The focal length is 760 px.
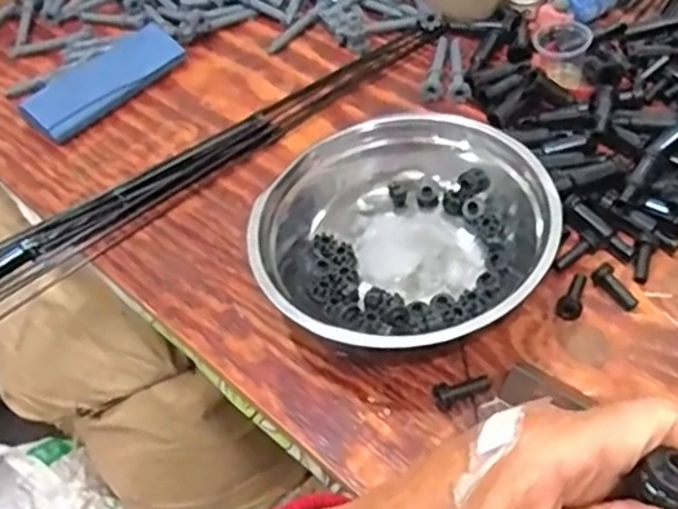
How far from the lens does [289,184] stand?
1.984 feet

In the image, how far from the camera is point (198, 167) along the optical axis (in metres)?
0.700

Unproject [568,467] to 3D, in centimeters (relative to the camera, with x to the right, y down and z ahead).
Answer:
(7.1, 6.5, 22.9)

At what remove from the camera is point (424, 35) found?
2.542 feet

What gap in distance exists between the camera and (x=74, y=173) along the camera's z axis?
2.403 ft

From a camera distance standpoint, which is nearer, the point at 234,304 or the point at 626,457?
the point at 626,457

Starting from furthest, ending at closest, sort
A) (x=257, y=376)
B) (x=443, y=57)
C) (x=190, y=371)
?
(x=190, y=371)
(x=443, y=57)
(x=257, y=376)

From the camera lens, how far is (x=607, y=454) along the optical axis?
9.04 inches

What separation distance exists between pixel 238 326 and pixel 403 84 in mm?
311

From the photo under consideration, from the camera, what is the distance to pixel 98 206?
67.9 cm

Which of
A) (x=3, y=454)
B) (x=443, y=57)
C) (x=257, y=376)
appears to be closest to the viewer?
(x=257, y=376)

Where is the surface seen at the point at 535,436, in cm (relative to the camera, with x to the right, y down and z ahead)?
(6.1, 5.6, 23.3)

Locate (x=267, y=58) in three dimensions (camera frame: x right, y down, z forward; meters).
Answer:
(-0.074, -0.209, 0.809)

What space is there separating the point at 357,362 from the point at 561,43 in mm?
392

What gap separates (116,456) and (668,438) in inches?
40.34

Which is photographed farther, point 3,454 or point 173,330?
point 3,454

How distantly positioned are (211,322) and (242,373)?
0.055m

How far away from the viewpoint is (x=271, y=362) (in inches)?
22.16

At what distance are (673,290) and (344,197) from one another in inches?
10.68

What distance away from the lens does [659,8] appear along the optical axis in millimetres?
763

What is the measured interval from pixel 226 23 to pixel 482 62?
0.965ft

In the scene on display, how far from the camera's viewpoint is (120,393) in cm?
102.8

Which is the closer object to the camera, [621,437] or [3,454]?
[621,437]
